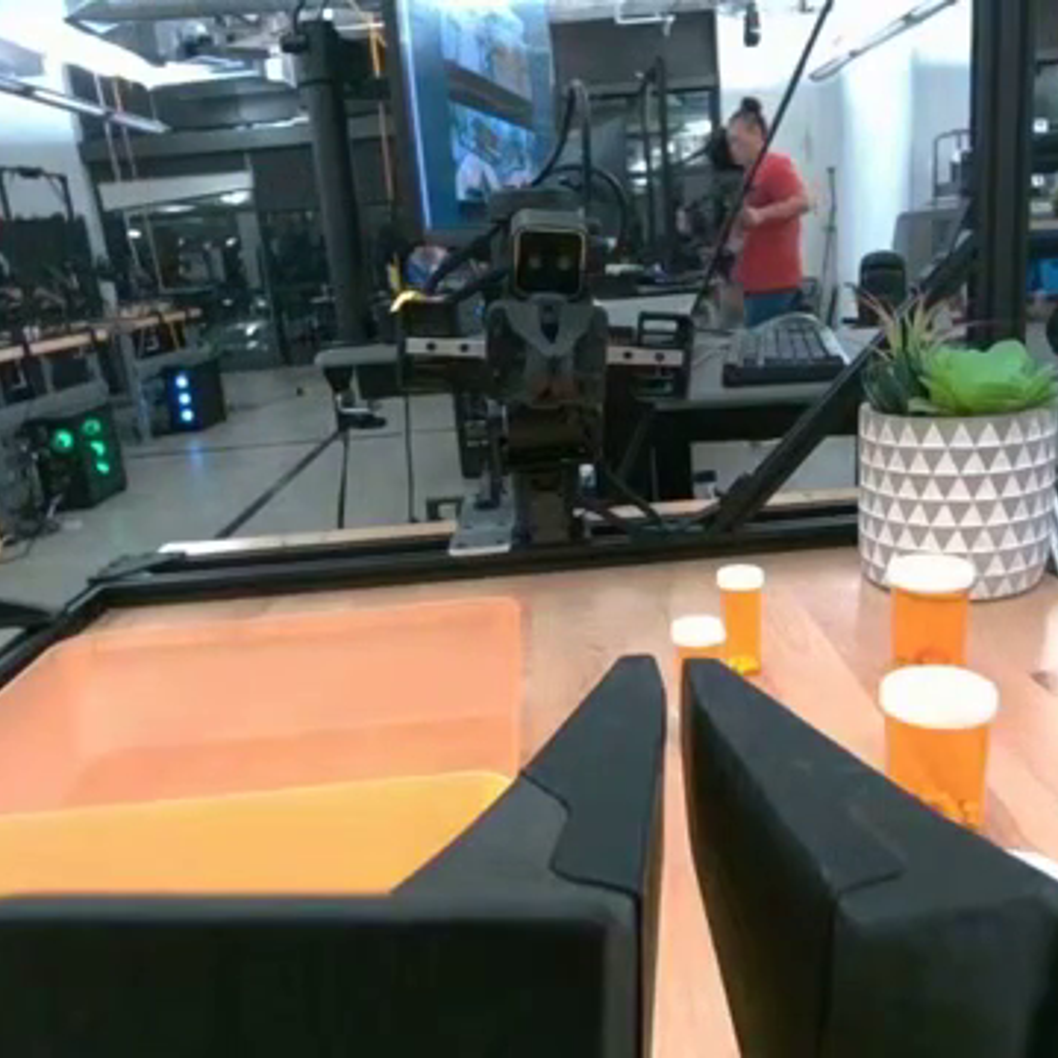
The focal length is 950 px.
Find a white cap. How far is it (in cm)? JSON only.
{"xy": [936, 695], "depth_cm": 37.8}
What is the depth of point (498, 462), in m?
0.767
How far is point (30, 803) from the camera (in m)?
0.461
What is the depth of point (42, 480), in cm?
427.8
